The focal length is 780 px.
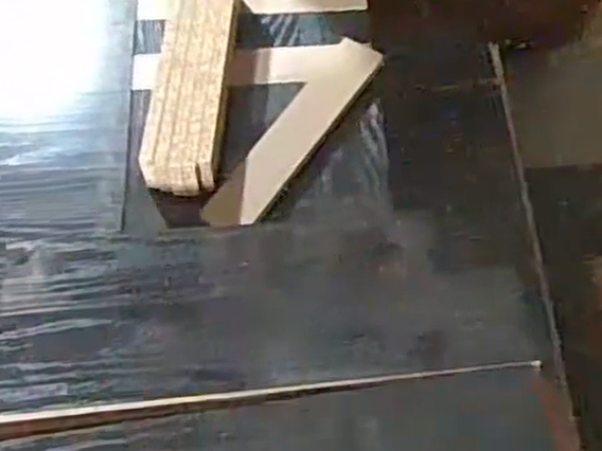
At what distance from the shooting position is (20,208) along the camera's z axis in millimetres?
877

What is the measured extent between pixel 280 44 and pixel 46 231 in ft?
1.20

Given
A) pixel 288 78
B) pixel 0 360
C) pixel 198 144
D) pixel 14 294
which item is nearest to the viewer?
pixel 0 360

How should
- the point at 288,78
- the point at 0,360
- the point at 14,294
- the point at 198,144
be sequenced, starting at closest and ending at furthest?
the point at 0,360, the point at 14,294, the point at 198,144, the point at 288,78

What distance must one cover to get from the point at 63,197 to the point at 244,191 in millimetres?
212

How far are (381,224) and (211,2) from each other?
329 mm

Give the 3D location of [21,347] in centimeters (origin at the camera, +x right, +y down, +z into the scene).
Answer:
(-14.4, 6.3, 39.5)

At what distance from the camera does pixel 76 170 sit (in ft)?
2.96

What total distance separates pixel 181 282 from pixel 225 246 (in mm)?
56

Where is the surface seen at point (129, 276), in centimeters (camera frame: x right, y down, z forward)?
(-11.1, 3.3, 50.0)

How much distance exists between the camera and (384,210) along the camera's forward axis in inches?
35.52

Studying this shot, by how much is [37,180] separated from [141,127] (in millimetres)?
136

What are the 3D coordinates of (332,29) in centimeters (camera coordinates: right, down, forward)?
(3.9, -24.9, 99.5)

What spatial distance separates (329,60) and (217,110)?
0.17m

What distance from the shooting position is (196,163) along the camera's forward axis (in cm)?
83.4

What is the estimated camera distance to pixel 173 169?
841 millimetres

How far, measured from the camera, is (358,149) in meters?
0.91

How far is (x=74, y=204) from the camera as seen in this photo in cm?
88.2

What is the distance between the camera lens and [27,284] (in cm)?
51.8

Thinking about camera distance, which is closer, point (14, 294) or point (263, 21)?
point (14, 294)

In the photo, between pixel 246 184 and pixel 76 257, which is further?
pixel 246 184

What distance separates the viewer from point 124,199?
0.88m
